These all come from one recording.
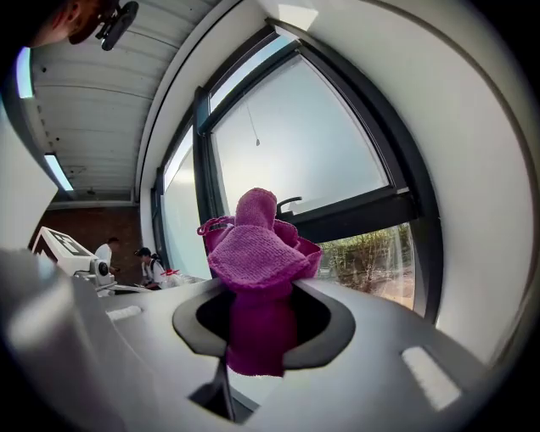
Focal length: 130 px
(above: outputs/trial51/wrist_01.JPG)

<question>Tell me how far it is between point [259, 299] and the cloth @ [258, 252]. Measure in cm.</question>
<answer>2.6</answer>
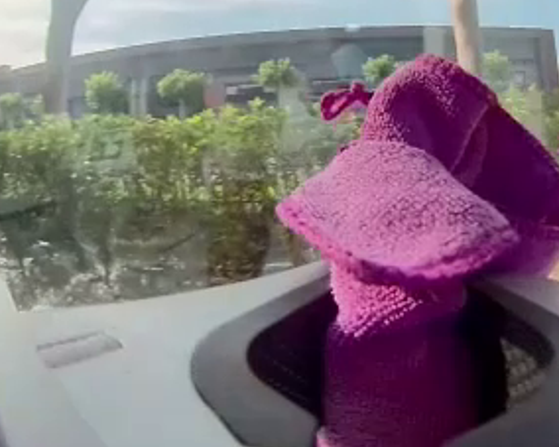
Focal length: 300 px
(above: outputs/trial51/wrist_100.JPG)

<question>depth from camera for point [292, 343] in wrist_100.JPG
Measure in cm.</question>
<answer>8.1</answer>
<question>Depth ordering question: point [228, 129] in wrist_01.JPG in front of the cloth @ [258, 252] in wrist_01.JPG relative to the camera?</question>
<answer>Nope.</answer>
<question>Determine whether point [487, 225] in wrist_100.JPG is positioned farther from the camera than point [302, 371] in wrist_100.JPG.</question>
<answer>Nope.</answer>
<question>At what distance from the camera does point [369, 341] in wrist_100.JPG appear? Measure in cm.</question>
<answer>7.1</answer>
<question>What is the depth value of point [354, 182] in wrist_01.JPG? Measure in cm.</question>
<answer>36.5</answer>
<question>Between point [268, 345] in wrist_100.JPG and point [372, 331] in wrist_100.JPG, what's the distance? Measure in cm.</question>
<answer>2.3</answer>
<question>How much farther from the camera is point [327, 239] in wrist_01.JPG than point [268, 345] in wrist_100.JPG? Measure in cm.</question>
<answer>32.6</answer>
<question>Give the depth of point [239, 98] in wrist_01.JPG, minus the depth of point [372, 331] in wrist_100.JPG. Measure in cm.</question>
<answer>51.0</answer>
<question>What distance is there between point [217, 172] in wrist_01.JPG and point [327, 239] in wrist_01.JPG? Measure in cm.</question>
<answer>73.9</answer>
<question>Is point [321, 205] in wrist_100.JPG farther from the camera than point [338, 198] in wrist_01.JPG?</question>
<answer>Nope.</answer>
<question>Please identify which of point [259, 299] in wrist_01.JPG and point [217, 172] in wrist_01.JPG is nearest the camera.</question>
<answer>point [259, 299] in wrist_01.JPG</answer>
